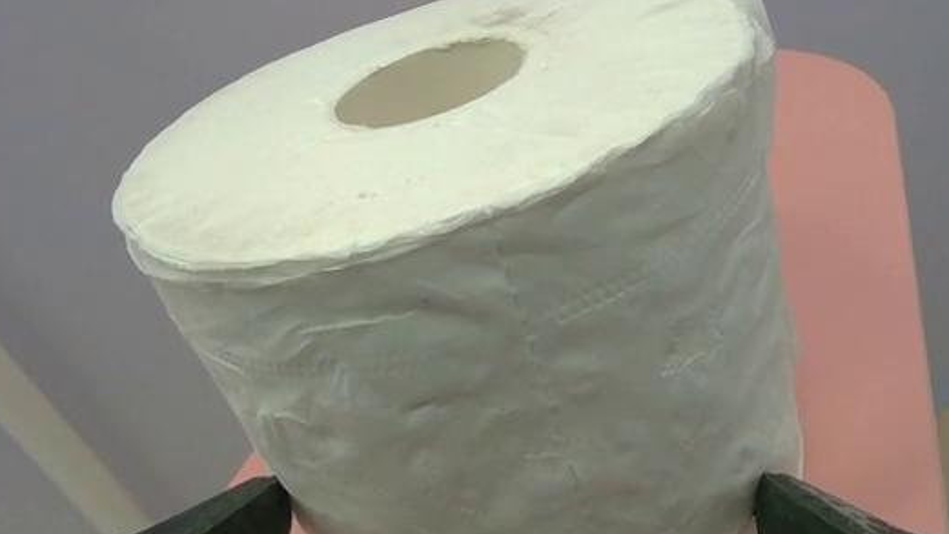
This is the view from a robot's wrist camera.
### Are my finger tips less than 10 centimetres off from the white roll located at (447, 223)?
yes

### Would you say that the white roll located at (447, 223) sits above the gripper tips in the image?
yes

